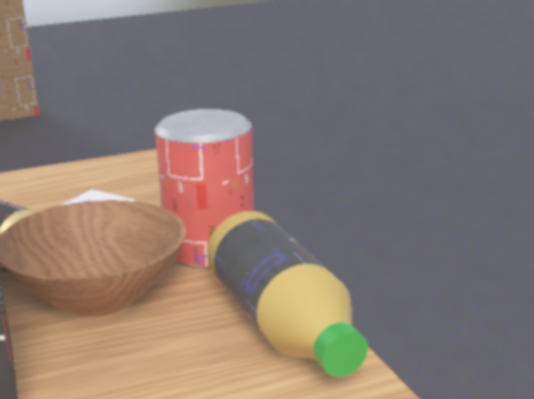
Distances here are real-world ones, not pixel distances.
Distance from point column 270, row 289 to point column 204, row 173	0.136 meters
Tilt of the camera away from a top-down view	68 deg
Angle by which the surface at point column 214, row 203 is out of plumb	0 deg
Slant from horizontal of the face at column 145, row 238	52 deg
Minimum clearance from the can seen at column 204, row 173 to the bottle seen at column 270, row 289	0.029 meters
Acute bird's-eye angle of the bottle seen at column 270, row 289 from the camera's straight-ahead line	23 deg
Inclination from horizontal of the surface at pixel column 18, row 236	63 deg
